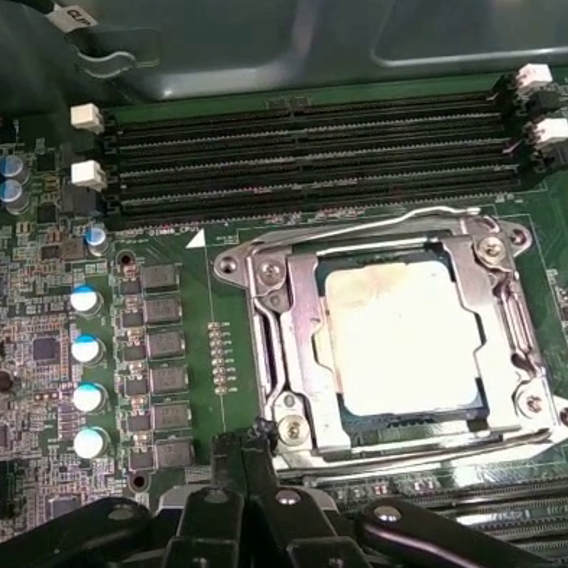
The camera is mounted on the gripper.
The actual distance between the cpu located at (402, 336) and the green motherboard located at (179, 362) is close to 6.7 cm.
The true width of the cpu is 4.9 cm.
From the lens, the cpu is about 16.9 cm away.
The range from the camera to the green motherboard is 17.4 cm.
